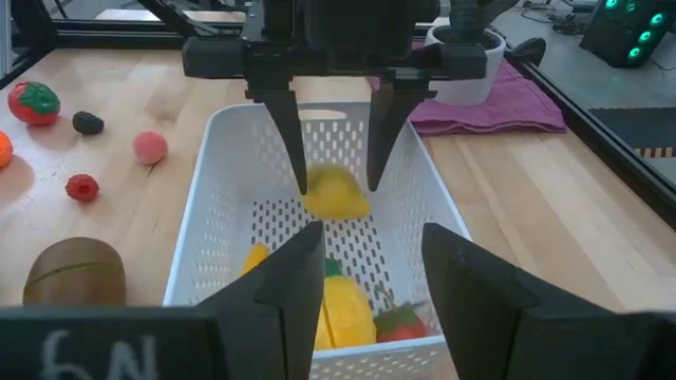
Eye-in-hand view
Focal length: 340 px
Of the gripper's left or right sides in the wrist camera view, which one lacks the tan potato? right
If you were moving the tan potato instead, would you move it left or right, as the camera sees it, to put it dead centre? right
